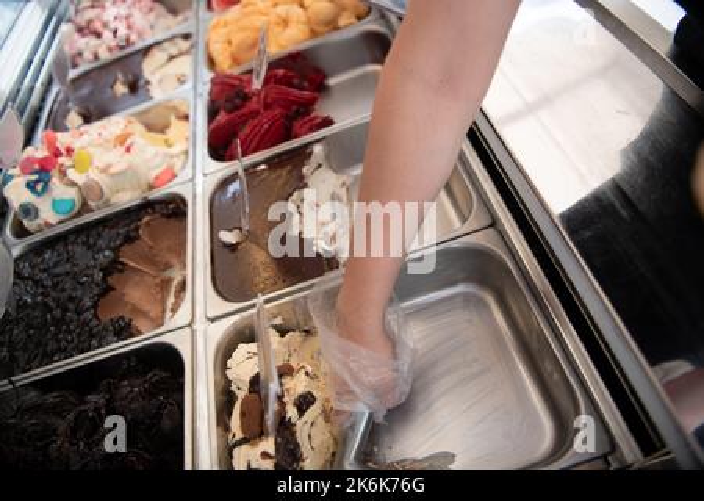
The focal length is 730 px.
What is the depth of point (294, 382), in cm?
66.4
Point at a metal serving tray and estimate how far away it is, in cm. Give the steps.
Location: (456, 373)
Edges: (208, 364), (574, 376)
Size in the image = √((574 − 208)² + (376 − 364)²) = 366 px
True size ≈ 34.5 cm
Distance from the camera = focal length × true size / size in the image = 730 × 34.5 / 366 = 68.8 cm
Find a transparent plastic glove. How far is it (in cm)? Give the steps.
Location: (359, 360)
Edges: (318, 285), (391, 407)
Size in the image = √((391 − 318)² + (407 − 285)²) = 142 px
True size ≈ 12.3 cm
Distance from the camera = focal length × true size / size in the image = 730 × 12.3 / 142 = 63.2 cm
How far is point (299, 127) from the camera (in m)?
0.92
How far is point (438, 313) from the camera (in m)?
0.76
